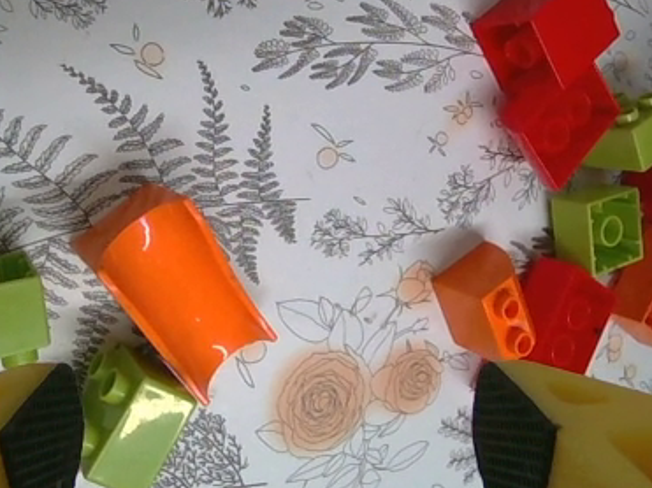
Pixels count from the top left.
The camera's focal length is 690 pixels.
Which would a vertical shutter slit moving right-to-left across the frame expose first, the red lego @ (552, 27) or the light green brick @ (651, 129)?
the light green brick
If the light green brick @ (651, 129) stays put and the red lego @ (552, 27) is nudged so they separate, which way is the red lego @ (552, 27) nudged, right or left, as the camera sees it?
left
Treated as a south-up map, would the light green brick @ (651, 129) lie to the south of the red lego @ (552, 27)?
no
